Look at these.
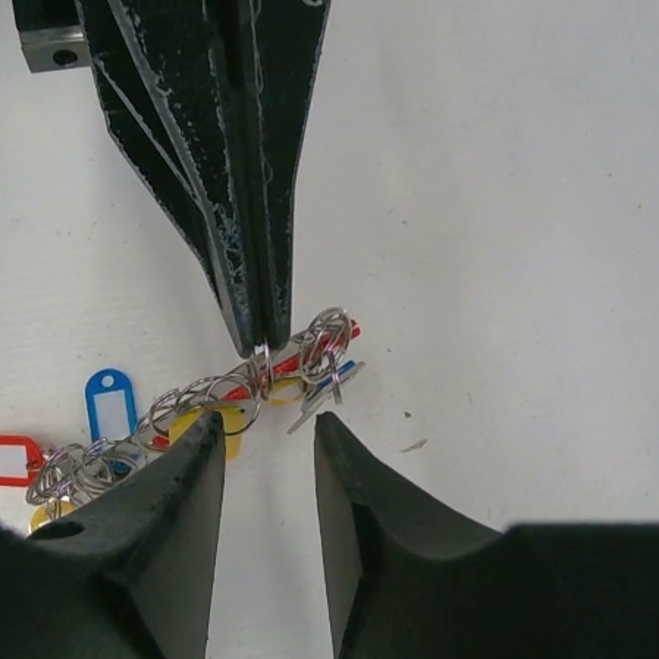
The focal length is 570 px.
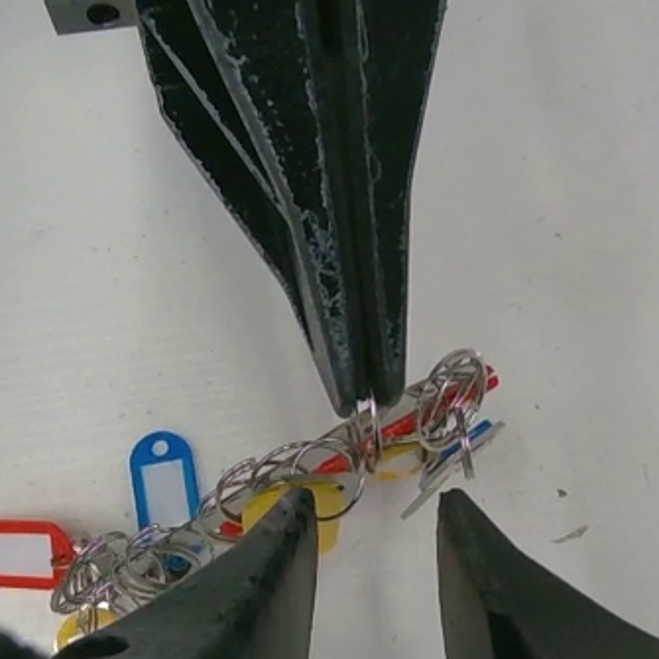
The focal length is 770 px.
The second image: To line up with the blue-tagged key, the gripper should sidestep left.
